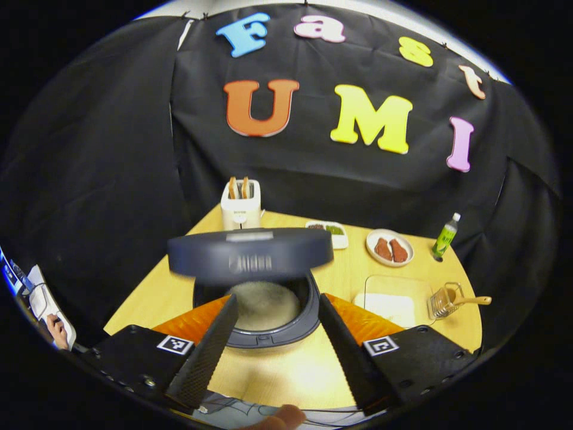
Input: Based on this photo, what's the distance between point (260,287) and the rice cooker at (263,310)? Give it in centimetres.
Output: roughly 5.5 cm
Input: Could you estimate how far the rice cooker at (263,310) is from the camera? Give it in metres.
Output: roughly 0.261 m
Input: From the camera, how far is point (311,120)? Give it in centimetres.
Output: roughly 64.6 cm
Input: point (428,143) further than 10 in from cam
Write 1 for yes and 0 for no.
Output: 1
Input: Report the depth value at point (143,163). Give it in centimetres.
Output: roughly 62.4 cm
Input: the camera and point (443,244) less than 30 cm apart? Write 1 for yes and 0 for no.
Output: 0
